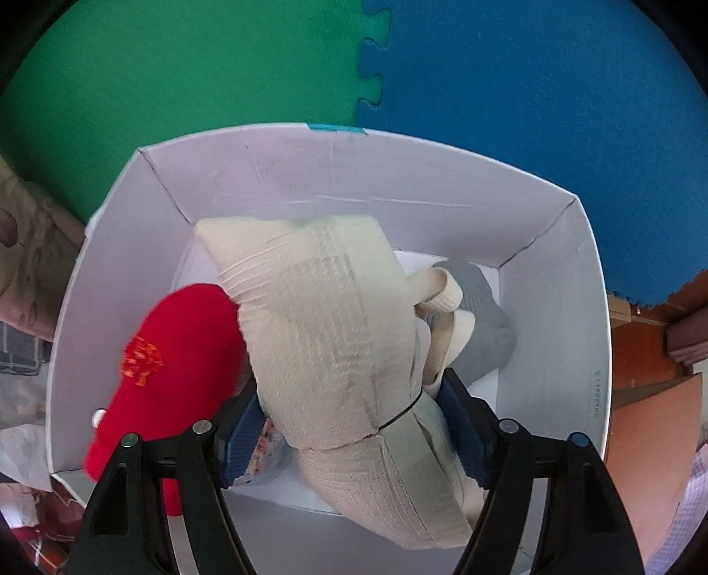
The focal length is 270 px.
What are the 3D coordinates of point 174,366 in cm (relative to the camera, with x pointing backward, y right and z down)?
(-11.0, -8.7, 3.3)

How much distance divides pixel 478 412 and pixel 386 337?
0.139 feet

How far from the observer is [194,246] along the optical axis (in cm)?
23.3

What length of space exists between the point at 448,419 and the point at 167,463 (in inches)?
3.83

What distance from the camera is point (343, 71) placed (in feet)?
0.65

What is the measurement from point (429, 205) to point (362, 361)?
0.442 feet

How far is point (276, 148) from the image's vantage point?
5.54 inches

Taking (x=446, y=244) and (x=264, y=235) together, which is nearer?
(x=264, y=235)

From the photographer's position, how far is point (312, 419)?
0.08 m

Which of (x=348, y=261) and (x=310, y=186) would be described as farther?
(x=310, y=186)

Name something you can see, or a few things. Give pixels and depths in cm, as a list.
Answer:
- cream ribbed underwear (318, 318): 7.8 cm
- white box (398, 177): 15.3 cm

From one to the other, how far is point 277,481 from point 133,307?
176 mm

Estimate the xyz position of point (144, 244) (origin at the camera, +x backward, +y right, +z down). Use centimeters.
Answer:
(-16.9, -16.8, -4.4)

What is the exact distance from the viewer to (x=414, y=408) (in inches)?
3.39

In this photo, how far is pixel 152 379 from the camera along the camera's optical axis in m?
0.10

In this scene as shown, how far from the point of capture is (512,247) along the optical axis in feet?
0.64

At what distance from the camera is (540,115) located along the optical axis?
0.19m

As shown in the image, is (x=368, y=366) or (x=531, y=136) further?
(x=531, y=136)
